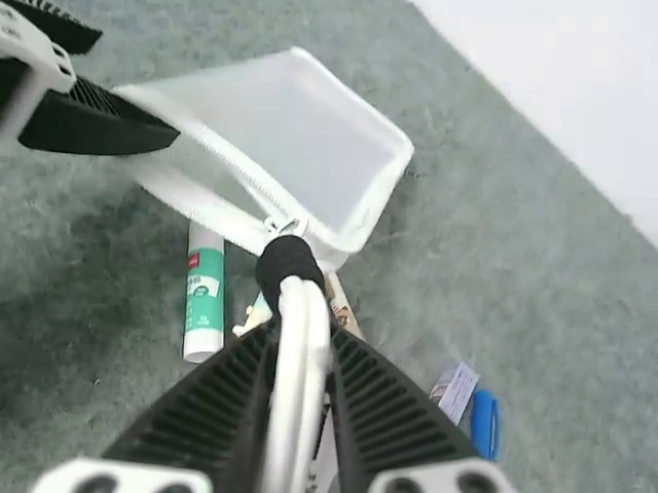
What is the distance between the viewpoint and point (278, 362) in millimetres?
114

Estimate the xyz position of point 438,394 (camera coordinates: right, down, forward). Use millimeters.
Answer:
(60, 90, 283)

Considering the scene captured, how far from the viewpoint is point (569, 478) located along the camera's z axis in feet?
0.934

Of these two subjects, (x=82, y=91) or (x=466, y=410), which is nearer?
(x=82, y=91)

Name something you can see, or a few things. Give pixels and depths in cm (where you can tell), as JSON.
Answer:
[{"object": "lilac eraser", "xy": [453, 385], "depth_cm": 28.8}, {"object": "translucent white pouch", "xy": [294, 134]}, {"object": "blue pen", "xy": [482, 420], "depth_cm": 27.7}, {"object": "green-and-white glue stick", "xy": [204, 293], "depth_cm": 25.5}]

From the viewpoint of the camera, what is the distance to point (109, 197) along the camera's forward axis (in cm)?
28.5

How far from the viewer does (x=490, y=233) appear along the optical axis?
38.5 cm

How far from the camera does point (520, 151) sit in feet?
1.510

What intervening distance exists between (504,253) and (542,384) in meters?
0.107

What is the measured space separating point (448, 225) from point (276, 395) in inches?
11.28

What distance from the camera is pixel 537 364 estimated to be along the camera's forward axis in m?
0.329

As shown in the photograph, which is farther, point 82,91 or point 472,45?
point 472,45

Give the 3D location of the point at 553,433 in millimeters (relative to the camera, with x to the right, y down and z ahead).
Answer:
(137, 120, 298)

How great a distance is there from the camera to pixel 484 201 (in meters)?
0.404

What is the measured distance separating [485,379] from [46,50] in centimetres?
28.6

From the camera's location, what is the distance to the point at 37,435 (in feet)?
0.697

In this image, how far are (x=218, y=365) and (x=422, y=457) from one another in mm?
47

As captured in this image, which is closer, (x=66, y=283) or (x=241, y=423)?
(x=241, y=423)
